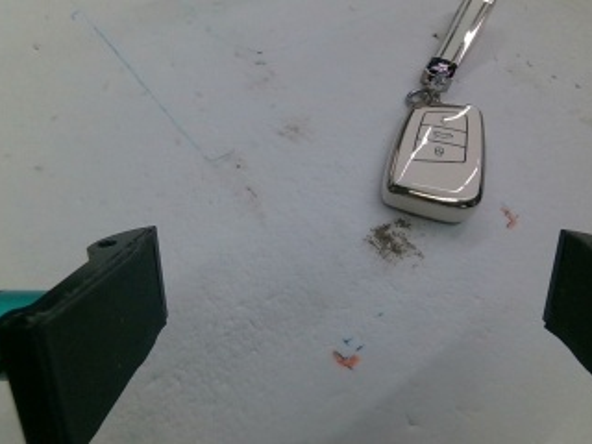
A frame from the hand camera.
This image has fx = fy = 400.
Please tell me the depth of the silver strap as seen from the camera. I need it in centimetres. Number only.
22.9
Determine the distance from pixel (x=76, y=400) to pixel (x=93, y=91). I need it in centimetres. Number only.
18.4
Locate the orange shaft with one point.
not in the image
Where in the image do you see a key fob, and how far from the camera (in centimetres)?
(x=435, y=161), 16.9 centimetres
